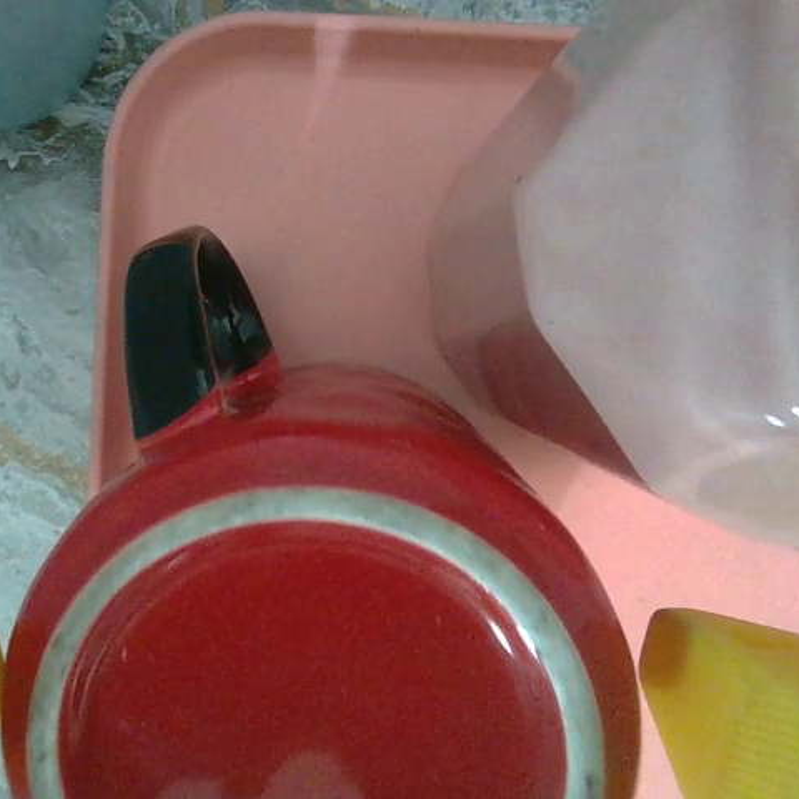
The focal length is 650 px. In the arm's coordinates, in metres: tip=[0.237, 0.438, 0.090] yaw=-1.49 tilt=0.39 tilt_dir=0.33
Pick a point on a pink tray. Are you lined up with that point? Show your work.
Pink tray: pixel (308, 137)
Where the gripper would land: (324, 646)
Error right in the picture ≈ -0.008 m
Error up in the picture ≈ 0.093 m
Picture right, in the arm's axes = (cos(yaw), sin(yaw)) = (cos(-1.49), sin(-1.49)) = (0.081, -0.997)
Picture up, in the arm's axes = (-sin(yaw), cos(yaw)) = (0.997, 0.081)
Move = error right × picture right + error up × picture up = -0.008 × (0.081, -0.997) + 0.093 × (0.997, 0.081) = (0.092, 0.016) m
New position = tip + move = (0.237, 0.438) + (0.092, 0.016) = (0.329, 0.454) m
Distance to move = √(0.092² + 0.016²) = 0.093 m
Lined up (within 0.02 m)? 0.093 ≥ 0.02, so no
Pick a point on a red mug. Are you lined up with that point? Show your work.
Red mug: pixel (320, 600)
Where the gripper would land: (324, 646)
Error right in the picture ≈ 0.001 m
Error up in the picture ≈ 0.014 m
Picture right, in the arm's axes = (cos(yaw), sin(yaw)) = (cos(-1.49), sin(-1.49)) = (0.081, -0.997)
Picture up, in the arm's axes = (-sin(yaw), cos(yaw)) = (0.997, 0.081)
Move = error right × picture right + error up × picture up = 0.001 × (0.081, -0.997) + 0.014 × (0.997, 0.081) = (0.014, 0.000) m
New position = tip + move = (0.237, 0.438) + (0.014, 0.000) = (0.251, 0.438) m
Distance to move = √(0.014² + 0.000²) = 0.014 m
Lined up (within 0.02 m)? 0.014 < 0.02, so yes
